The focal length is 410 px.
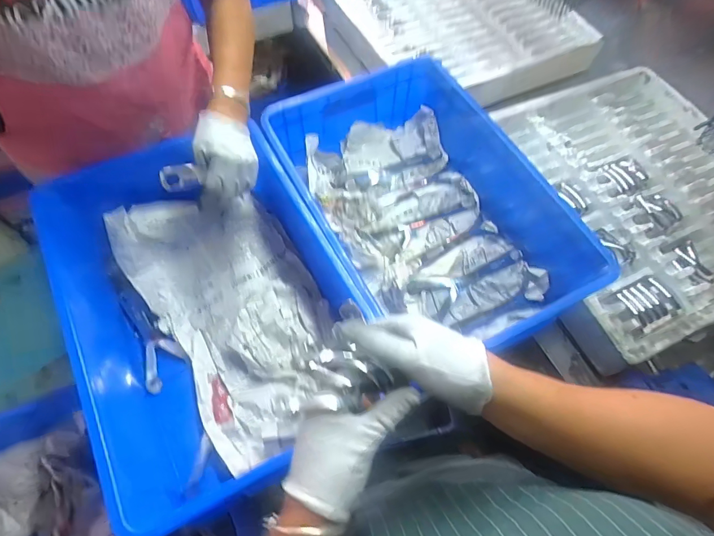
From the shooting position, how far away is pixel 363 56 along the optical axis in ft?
3.34

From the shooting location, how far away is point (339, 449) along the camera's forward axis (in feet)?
0.97

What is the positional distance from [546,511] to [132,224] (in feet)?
2.29

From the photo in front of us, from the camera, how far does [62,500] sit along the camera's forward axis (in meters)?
0.67

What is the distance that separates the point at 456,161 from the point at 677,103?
511mm

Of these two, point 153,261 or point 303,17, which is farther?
point 303,17

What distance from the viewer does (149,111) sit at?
1.991 ft

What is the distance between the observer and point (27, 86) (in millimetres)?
500

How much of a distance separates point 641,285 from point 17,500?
1.13 meters

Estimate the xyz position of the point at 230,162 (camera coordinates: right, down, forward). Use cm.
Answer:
(-17.1, -14.2, 55.8)

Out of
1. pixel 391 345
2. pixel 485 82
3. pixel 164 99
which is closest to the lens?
pixel 391 345

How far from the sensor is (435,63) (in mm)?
724

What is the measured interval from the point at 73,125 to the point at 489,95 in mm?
816

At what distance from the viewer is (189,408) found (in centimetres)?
66.9

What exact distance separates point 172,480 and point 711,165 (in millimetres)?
1110

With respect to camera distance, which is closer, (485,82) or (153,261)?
(153,261)

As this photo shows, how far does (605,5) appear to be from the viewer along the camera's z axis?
1.17m

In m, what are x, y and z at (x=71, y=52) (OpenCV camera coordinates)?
(-0.322, -0.243, 0.465)

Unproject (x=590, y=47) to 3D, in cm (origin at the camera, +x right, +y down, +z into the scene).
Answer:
(54.6, -51.6, 96.8)

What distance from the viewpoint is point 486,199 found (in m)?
0.80

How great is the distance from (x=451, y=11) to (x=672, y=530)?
3.871 ft

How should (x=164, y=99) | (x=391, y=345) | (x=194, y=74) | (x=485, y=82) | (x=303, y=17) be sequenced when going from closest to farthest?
(x=391, y=345)
(x=164, y=99)
(x=194, y=74)
(x=485, y=82)
(x=303, y=17)

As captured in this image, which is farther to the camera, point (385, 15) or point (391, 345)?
point (385, 15)
